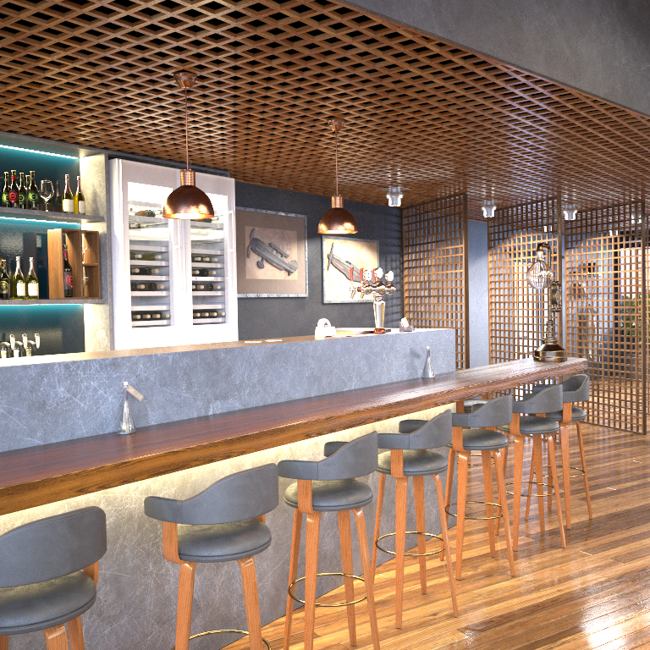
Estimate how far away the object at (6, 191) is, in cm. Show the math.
Edges: (4, 171), (5, 207)
True size ≈ 23.4 cm
Size in the image = √((5 - 4)² + (207 - 171)²) = 36 px
Focal length ≈ 750 px
Distance from the camera = focal length × true size / size in the image = 750 × 23.4 / 36 = 487.5 cm
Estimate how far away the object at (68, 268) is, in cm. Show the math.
Edges: (66, 238), (67, 297)
True size ≈ 40.7 cm
Size in the image = √((67 - 66)² + (297 - 238)²) = 59 px
Distance from the camera = focal length × true size / size in the image = 750 × 40.7 / 59 = 517.4 cm
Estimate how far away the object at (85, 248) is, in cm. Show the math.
Edges: (85, 234), (85, 264)
True size ≈ 20.5 cm
Size in the image = 264 - 234 = 30 px
Distance from the camera = focal length × true size / size in the image = 750 × 20.5 / 30 = 512.5 cm
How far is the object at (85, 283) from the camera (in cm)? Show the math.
Edges: (85, 267), (86, 298)
True size ≈ 21.9 cm
Size in the image = √((86 - 85)² + (298 - 267)²) = 31 px
Distance from the camera = focal length × true size / size in the image = 750 × 21.9 / 31 = 529.8 cm
